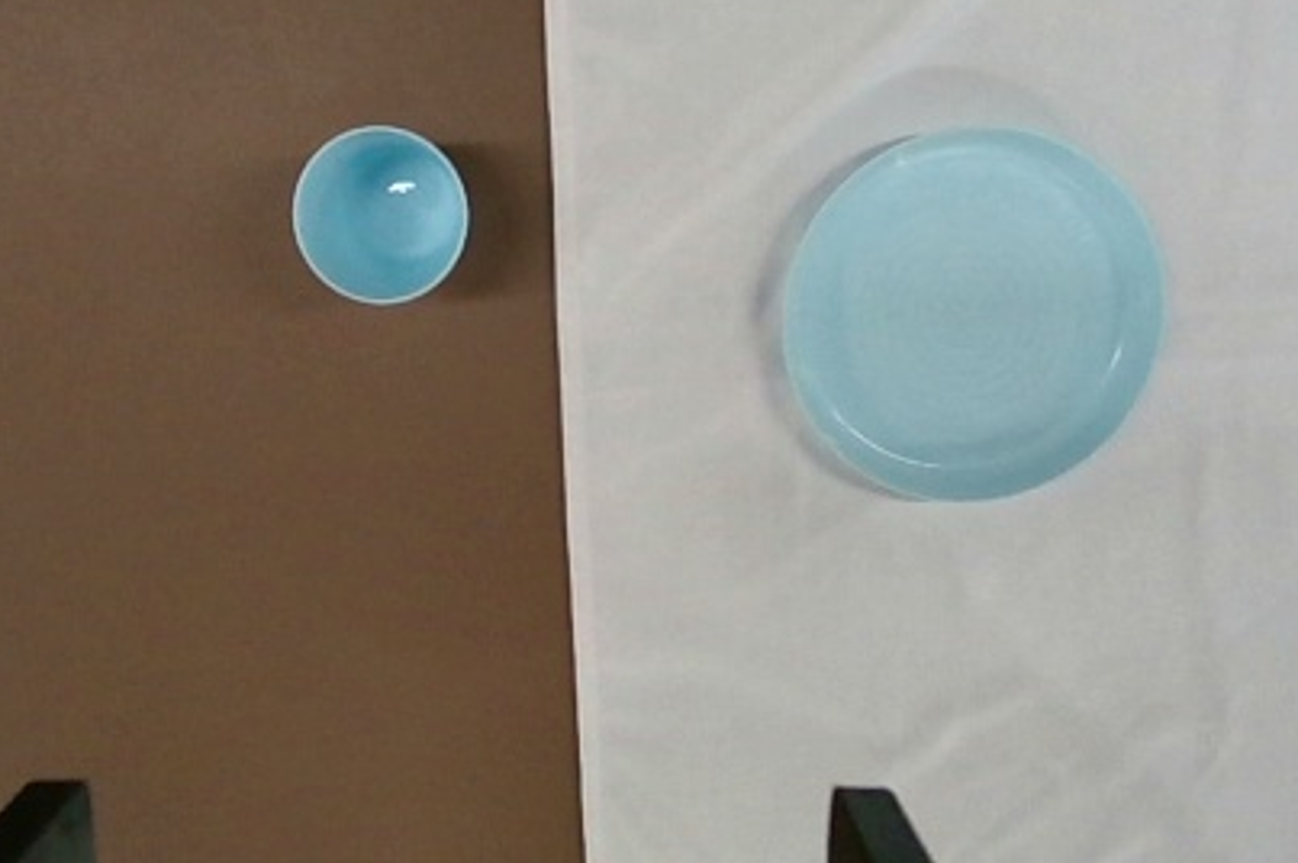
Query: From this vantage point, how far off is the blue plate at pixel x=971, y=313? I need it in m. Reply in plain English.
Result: Relative to the camera, the blue plate at pixel x=971, y=313 sits at a depth of 0.621 meters.
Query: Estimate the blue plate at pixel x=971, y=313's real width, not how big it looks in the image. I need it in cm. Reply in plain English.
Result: From the image, the width of the blue plate at pixel x=971, y=313 is estimated at 19.0 centimeters.
